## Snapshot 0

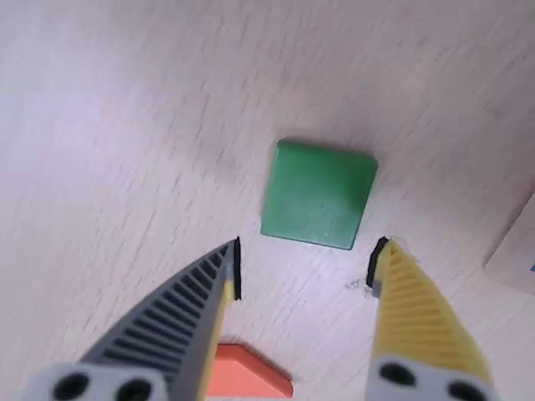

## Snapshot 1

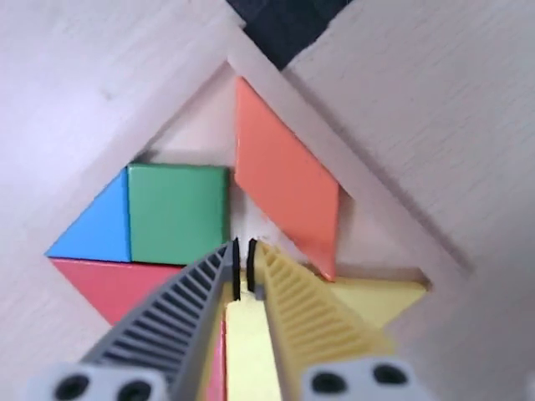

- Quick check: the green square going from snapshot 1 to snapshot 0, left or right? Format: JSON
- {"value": "right"}
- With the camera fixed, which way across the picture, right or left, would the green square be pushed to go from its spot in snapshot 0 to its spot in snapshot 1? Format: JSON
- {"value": "left"}
